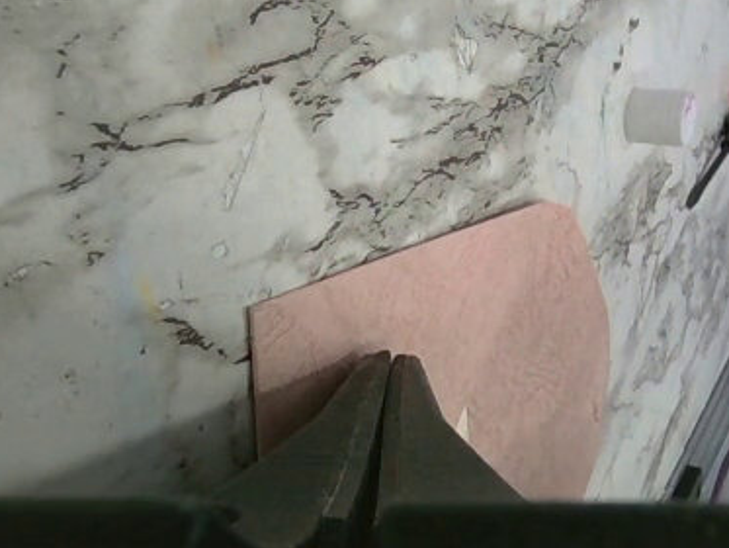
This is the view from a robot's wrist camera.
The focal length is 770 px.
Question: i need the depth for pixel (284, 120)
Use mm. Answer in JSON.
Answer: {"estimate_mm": 122}

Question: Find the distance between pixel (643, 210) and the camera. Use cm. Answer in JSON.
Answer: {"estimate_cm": 31.0}

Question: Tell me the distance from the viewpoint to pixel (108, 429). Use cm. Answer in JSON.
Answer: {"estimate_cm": 10.4}

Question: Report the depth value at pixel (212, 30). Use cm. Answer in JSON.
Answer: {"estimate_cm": 10.7}

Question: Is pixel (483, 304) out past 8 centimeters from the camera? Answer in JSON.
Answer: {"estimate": true}

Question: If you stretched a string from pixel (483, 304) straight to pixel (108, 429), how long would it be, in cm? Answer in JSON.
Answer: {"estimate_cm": 10.9}

